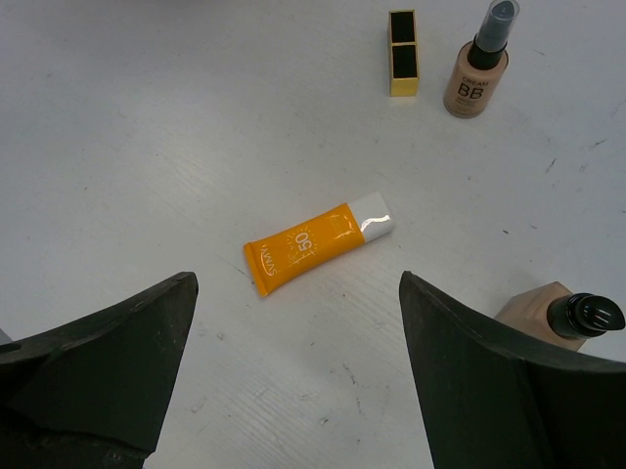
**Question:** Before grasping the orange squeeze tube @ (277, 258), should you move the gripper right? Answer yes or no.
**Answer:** no

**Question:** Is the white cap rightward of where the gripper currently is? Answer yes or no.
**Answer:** yes

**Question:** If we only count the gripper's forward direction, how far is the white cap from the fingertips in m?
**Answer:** approx. 0.121 m

